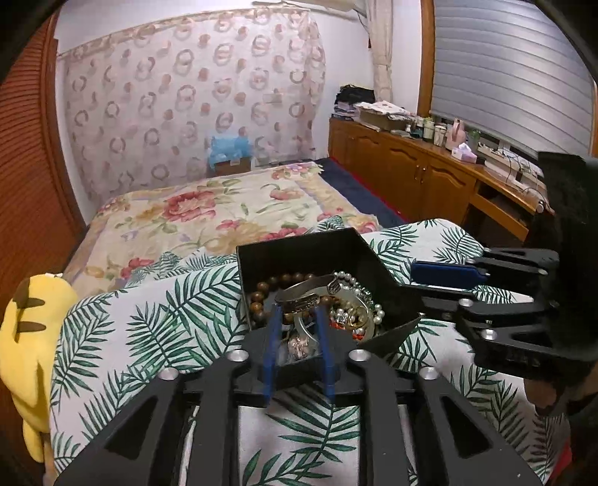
### So which is further, the black box seen at (x=299, y=247) or the surface at (x=102, y=225)? Answer 'unknown' if you can't see it.
the surface at (x=102, y=225)

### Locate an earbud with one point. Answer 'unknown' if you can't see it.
unknown

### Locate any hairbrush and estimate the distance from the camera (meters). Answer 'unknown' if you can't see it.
unknown

### Along the viewing direction, how far away is the surface at (x=483, y=329)? (in meters)
about 0.081 m

### How far into the scene is the surface at (x=256, y=65), counting from the camera? (in meters)
about 1.406 m

